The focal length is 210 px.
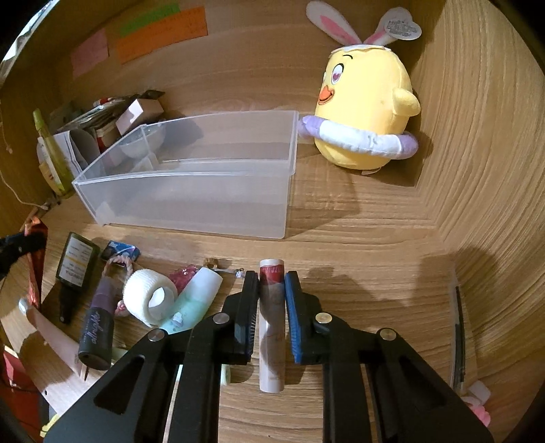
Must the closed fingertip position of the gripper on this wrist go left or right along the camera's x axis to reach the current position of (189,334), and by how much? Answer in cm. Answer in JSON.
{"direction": "left", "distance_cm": 3.4}

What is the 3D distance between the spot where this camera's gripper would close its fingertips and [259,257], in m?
0.055

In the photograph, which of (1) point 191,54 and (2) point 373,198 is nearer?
(2) point 373,198

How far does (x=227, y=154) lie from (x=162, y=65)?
0.246 m

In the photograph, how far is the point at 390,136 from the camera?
0.177 meters

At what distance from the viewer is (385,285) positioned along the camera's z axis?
0.500ft

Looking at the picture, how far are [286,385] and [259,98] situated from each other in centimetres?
39.9

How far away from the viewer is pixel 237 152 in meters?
0.302

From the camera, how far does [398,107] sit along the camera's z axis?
0.146 meters

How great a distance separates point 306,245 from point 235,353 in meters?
0.136

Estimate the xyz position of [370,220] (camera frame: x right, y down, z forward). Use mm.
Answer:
(107, -6, 205)

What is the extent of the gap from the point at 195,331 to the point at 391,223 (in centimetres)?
21.3

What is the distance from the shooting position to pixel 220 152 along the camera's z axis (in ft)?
0.997

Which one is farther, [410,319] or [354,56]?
[354,56]

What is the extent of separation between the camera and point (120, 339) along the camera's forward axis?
4.96 inches

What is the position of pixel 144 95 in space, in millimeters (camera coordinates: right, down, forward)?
(-232, -244, 284)

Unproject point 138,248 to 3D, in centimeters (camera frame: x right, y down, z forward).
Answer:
(-14.1, 2.4, 19.6)

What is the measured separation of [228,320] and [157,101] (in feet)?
1.443

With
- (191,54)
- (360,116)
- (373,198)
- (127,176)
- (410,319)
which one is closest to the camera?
(410,319)

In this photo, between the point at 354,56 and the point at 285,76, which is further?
the point at 285,76

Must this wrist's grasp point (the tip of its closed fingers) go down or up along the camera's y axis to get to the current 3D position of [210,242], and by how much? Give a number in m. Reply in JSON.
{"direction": "up", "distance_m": 0.021}

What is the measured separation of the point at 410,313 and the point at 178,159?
1.233 feet

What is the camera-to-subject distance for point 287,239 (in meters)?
0.195

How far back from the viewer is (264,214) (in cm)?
17.4

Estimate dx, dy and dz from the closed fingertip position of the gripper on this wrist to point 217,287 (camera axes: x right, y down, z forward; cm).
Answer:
(-4.1, 1.0, 2.5)

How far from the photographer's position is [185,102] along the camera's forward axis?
337 millimetres

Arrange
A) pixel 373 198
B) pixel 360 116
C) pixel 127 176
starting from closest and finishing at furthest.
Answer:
pixel 127 176, pixel 360 116, pixel 373 198
